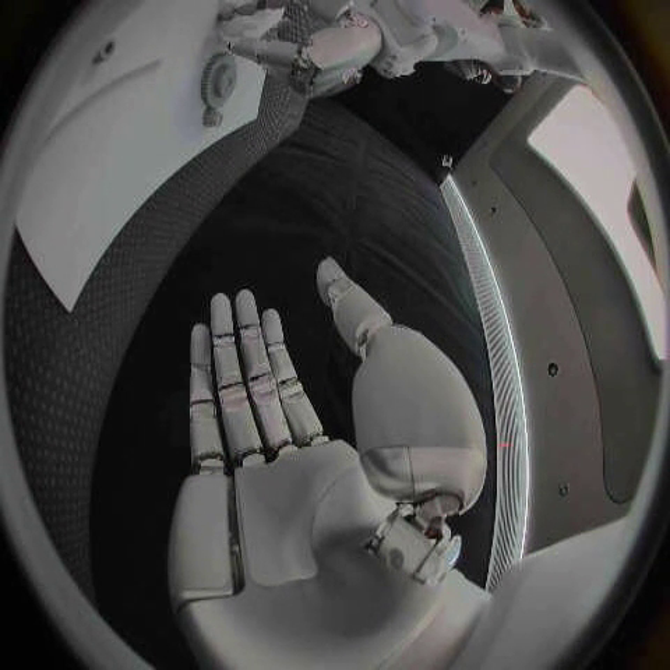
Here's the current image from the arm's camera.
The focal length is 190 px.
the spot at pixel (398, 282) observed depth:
83 cm
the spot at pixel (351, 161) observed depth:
98 cm
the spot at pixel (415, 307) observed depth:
83 cm
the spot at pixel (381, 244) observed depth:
86 cm
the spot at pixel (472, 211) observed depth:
125 cm
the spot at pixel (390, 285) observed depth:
80 cm
